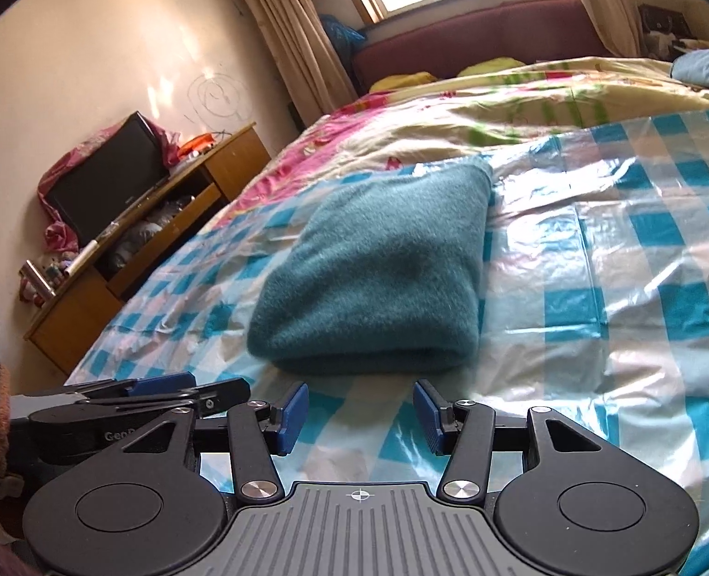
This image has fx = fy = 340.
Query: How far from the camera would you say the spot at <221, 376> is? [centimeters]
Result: 35.8
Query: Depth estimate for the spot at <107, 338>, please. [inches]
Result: 24.4
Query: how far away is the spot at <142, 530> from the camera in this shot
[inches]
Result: 1.5
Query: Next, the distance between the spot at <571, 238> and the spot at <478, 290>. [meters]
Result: 0.128
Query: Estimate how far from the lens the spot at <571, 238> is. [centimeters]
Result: 29.8
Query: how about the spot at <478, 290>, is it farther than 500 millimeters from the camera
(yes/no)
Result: No
